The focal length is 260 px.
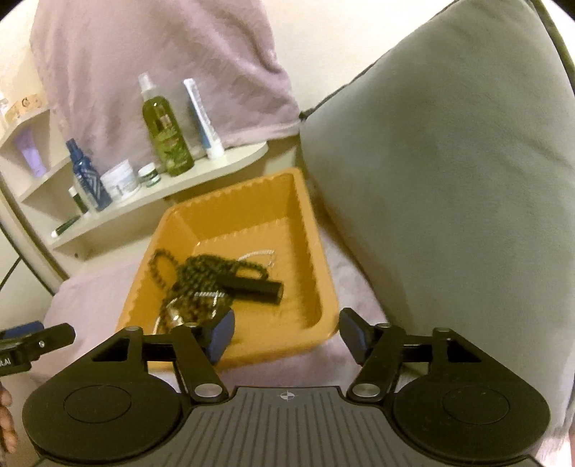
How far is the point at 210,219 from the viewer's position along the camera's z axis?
0.377 meters

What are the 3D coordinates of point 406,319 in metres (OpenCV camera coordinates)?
(0.106, 0.064, 0.220)

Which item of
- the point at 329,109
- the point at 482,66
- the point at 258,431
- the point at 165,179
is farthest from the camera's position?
the point at 165,179

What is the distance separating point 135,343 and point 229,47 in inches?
15.93

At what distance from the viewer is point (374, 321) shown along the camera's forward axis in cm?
22.9

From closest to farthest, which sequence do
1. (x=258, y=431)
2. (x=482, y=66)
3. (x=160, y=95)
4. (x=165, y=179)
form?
(x=258, y=431) < (x=482, y=66) < (x=160, y=95) < (x=165, y=179)

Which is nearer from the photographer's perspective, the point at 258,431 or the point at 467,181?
the point at 258,431

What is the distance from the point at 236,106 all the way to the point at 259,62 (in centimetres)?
8.1

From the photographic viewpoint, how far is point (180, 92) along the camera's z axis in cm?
34.2

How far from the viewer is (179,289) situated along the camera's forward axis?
28.0 centimetres

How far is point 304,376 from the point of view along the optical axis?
21.5 cm

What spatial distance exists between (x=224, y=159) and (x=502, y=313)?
1.272 ft

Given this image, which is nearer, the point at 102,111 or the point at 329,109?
the point at 329,109

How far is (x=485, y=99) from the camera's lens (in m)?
0.112

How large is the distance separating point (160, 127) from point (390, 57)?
12.85 inches

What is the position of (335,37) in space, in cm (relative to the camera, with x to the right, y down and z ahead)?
(8.0, -35.9, 34.4)

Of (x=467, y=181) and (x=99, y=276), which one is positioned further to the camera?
(x=99, y=276)

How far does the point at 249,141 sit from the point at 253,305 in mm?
261

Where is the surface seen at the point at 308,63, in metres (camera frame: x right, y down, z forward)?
(0.033, -0.314, 0.373)

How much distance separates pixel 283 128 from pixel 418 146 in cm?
27.8

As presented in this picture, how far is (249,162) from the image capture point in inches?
14.41

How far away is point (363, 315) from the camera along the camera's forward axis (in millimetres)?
240

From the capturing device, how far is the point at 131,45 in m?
0.269
